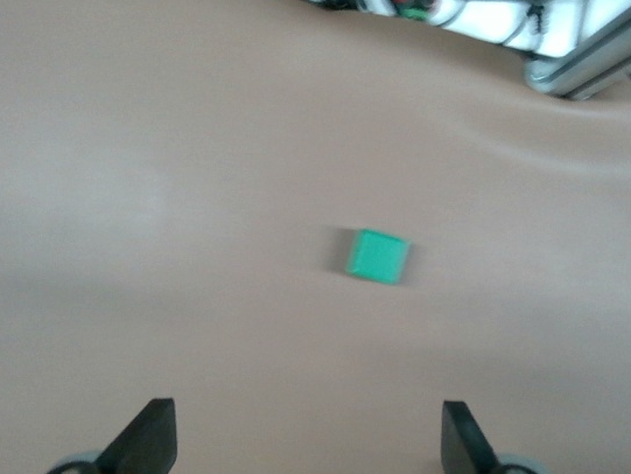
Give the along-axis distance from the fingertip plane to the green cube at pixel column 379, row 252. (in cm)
I'd say 32.3cm.

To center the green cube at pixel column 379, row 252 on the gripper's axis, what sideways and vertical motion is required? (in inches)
It's 2.1in right and 1.5in up.

